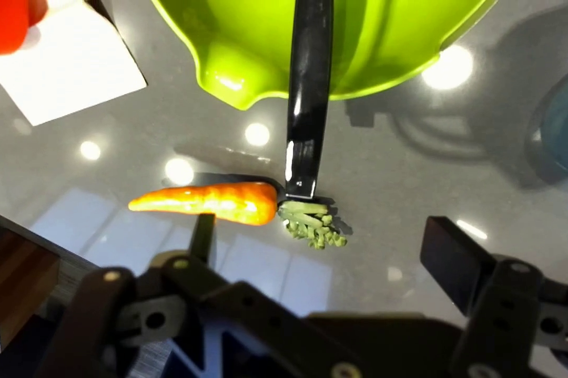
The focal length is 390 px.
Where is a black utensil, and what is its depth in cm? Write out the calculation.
Pixel: (307, 121)
Edge pixels: (289, 98), (327, 101)
Apparent size = √((327 − 289)² + (101 − 98)²) = 38 px
Actual size ≈ 2.0 cm
Depth = focal length × actual size / apparent size = 390 × 2.0 / 38 = 20.5 cm
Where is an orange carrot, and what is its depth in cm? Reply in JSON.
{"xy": [240, 204], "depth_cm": 34.8}
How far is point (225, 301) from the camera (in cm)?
9.1
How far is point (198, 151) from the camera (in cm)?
37.8
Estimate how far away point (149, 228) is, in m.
0.48
